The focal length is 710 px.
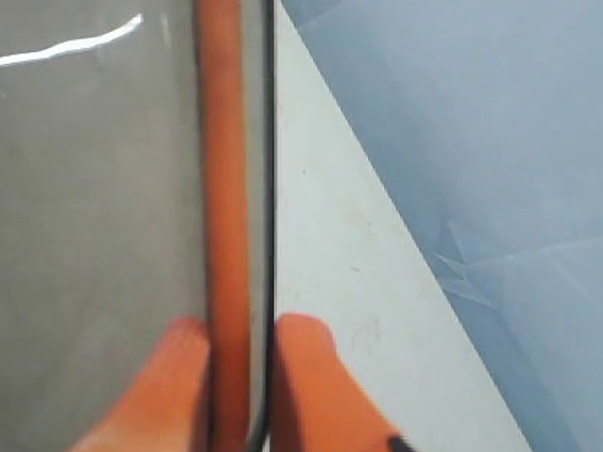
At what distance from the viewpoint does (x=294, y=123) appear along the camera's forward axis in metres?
0.515

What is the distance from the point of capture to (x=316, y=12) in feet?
1.960

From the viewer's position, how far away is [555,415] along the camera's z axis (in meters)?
0.698

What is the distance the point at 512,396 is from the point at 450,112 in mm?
294

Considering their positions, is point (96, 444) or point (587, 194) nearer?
point (96, 444)

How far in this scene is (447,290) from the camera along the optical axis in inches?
26.81

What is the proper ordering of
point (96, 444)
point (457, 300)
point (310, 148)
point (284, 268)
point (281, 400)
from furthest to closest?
point (457, 300) > point (310, 148) > point (284, 268) > point (281, 400) > point (96, 444)

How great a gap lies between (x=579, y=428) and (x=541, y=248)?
0.629 feet

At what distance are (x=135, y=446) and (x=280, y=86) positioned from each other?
1.478 ft

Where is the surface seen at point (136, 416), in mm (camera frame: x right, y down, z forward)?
(-19, 22, 84)

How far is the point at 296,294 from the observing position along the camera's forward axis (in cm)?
47.8

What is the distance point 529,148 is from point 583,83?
0.219ft

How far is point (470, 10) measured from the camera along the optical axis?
1.750 ft

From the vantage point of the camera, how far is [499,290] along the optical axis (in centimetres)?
65.6

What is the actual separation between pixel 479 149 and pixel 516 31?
4.08 inches

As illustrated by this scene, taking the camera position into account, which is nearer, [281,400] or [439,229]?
[281,400]

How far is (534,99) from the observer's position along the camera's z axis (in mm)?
546

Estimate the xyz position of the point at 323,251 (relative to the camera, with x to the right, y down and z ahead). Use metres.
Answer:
(0.016, 0.018, 0.509)

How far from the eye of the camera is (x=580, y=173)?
0.559 m

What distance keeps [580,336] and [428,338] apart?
0.147 meters

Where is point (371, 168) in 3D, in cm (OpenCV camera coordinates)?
(5.6, -4.6, 57.6)

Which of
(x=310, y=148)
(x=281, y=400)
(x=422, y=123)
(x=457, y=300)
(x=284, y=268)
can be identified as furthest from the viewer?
(x=457, y=300)

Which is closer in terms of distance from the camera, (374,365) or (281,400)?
(281,400)
